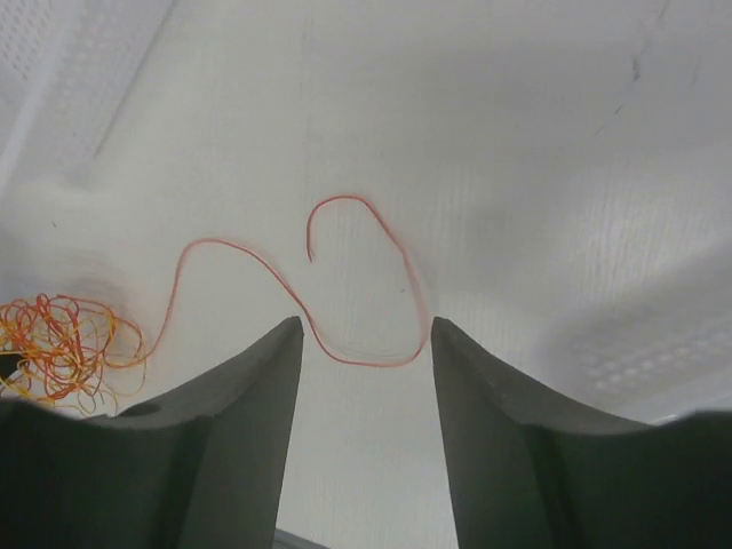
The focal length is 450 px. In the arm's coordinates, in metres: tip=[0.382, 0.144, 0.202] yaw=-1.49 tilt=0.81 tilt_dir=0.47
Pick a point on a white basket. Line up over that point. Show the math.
White basket: at (72, 54)
Spot straight below the gripper: (468, 258)
Gap right in the picture ≈ -0.248 m
Gap up in the picture ≈ 0.138 m
Picture right, in the arm's axes = (cos(yaw), sin(yaw)) = (cos(-1.49), sin(-1.49)) = (0.081, -0.997)
Picture up, in the arm's axes = (-sin(yaw), cos(yaw)) = (0.997, 0.081)
Move = gap right × picture right + gap up × picture up = -0.248 × (0.081, -0.997) + 0.138 × (0.997, 0.081) = (0.117, 0.258) m
Target = tip + move = (0.382, 0.144) + (0.117, 0.258) = (0.499, 0.402) m
Length of the move = √(0.117² + 0.258²) = 0.283 m
Lined up before the move (within 0.02 m)? 0.283 ≥ 0.02, so no
